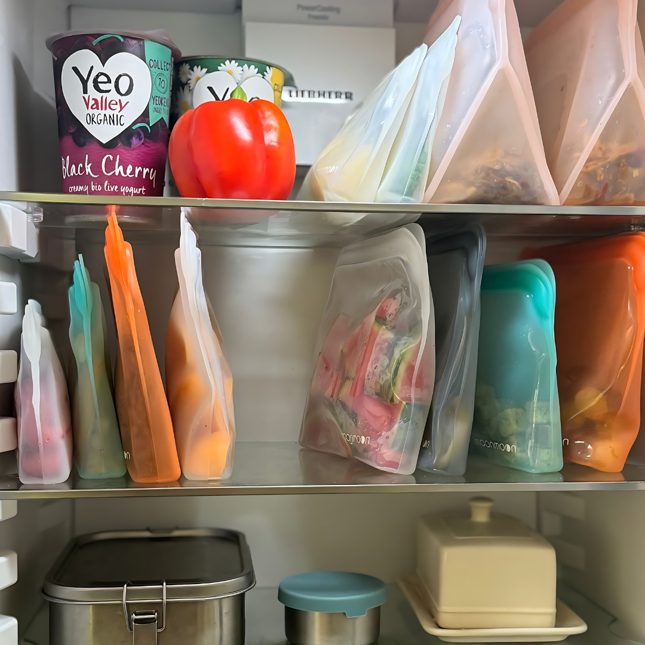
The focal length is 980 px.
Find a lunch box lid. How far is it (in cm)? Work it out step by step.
Location: (151, 565)
Edges: (46, 575), (249, 559)
Span in pixels = sqrt((249 - 46)**2 + (575 - 559)**2) = 204 px
Real span ~ 15.9 cm
Depth = focal length * real span / span in pixels = 980 * 15.9 / 204 = 76.4 cm
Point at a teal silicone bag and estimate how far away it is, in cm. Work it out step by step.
Location: (91, 383)
Edges: (80, 255), (101, 478)
Span in pixels = sqrt((101 - 80)**2 + (478 - 255)**2) = 224 px
Real span ~ 16.0 cm
Depth = focal length * real span / span in pixels = 980 * 16.0 / 224 = 70.0 cm
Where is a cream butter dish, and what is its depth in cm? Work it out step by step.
Location: (490, 635)
Edges: (412, 610), (586, 630)
Span in pixels = sqrt((586 - 412)**2 + (630 - 610)**2) = 175 px
Real span ~ 13.6 cm
Depth = focal length * real span / span in pixels = 980 * 13.6 / 175 = 76.2 cm
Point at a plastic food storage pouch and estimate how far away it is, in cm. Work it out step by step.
Location: (137, 372)
Edges: (112, 214), (154, 481)
Span in pixels = sqrt((154 - 112)**2 + (481 - 214)**2) = 270 px
Real span ~ 18.8 cm
Depth = focal length * real span / span in pixels = 980 * 18.8 / 270 = 68.2 cm
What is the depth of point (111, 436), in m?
0.702
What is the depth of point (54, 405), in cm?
68.1
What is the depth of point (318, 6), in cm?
85.1
